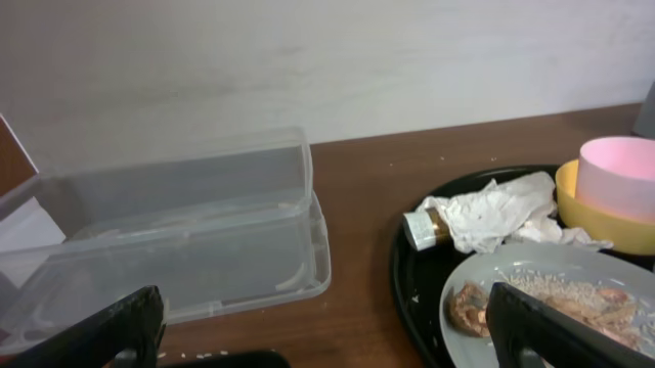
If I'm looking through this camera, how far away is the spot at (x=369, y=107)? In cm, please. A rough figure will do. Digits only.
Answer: 60
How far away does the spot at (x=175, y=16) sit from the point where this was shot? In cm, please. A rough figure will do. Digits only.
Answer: 51
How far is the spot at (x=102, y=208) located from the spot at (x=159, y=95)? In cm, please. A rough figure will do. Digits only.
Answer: 22
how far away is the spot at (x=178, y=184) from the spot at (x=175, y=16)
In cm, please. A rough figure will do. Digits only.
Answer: 27
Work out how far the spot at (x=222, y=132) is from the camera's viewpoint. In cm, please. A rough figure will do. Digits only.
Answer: 61
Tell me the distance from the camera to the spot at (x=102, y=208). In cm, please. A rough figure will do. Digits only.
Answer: 44
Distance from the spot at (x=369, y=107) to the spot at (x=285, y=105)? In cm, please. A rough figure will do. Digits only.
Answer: 15
